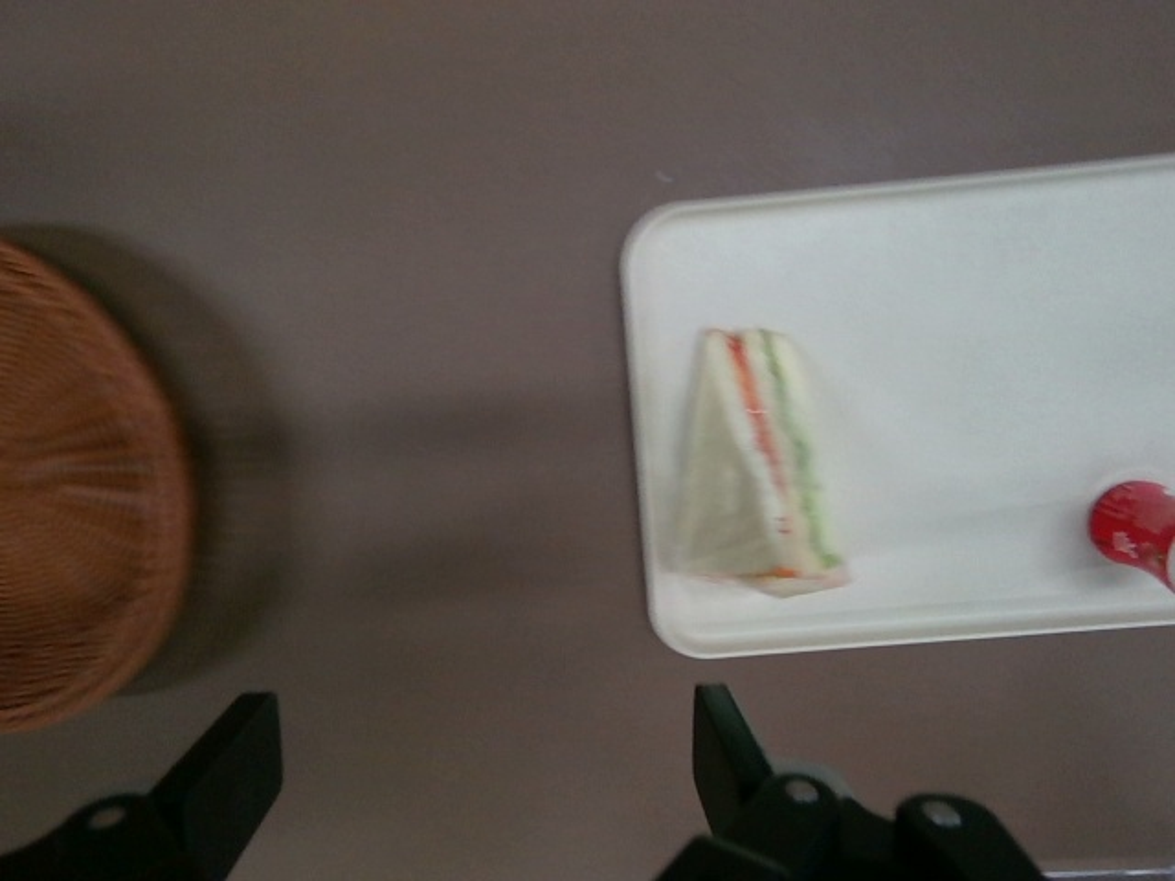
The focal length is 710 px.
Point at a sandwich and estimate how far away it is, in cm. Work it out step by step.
Position in the image: (757, 461)
Edge pixels: (761, 331), (761, 588)
Span in pixels = 588 - 331 = 257 px
Real span ≈ 15.4 cm
Distance = focal length * real span / span in pixels = 710 * 15.4 / 257 = 42.5 cm
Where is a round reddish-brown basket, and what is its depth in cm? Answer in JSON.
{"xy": [74, 498], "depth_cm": 42.7}
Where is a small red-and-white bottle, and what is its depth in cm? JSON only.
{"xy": [1133, 524], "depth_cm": 38.2}
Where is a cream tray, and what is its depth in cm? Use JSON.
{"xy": [955, 276], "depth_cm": 39.3}
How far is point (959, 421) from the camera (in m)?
0.41
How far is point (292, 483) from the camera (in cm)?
43.3
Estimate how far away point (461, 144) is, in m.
0.39
